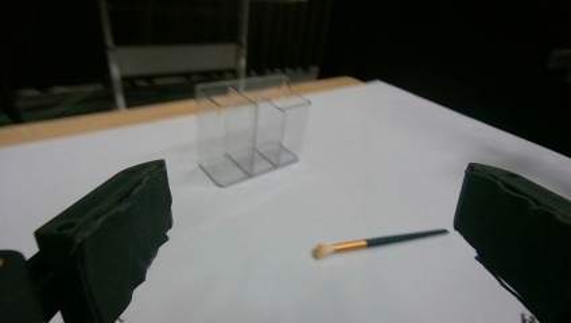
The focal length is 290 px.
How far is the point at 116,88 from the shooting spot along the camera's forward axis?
1.531 meters

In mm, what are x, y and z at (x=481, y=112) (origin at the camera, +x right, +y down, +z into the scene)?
(800, -203, 1186)

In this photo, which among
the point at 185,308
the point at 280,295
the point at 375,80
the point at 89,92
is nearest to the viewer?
the point at 185,308

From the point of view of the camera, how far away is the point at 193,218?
0.292 m

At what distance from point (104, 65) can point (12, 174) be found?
1924 mm

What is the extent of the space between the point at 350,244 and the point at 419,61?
1345mm

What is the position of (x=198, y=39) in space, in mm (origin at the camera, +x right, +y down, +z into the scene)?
(-589, -829, 1974)

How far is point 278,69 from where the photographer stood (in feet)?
8.880

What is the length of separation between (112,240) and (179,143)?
0.362 metres

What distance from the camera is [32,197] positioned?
11.27 inches

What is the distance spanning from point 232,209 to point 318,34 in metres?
2.799

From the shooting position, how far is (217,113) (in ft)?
0.981

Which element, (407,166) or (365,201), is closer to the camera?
(365,201)

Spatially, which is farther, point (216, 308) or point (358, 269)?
point (358, 269)

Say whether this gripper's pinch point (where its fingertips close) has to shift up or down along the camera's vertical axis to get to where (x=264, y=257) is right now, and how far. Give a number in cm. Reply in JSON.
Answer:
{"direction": "down", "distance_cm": 8.0}

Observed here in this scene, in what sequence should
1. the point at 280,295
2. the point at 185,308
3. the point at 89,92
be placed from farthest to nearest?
the point at 89,92 → the point at 280,295 → the point at 185,308

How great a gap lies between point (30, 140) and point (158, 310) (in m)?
0.327

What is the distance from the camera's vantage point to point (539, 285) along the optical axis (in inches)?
2.57

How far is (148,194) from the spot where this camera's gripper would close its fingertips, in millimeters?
58

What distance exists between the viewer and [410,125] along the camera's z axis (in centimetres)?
56.6

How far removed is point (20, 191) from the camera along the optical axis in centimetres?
29.0

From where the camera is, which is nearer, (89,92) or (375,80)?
(375,80)

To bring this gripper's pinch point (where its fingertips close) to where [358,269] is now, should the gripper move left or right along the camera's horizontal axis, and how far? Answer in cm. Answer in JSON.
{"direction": "right", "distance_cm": 5.8}

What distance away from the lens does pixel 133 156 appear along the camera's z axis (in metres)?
0.366

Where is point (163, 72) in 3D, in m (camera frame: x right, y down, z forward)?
(-0.712, -0.526, 1.700)

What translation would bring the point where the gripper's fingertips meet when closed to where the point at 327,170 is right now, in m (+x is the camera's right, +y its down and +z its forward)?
(0.048, 0.004, 0.285)

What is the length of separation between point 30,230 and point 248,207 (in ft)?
0.636
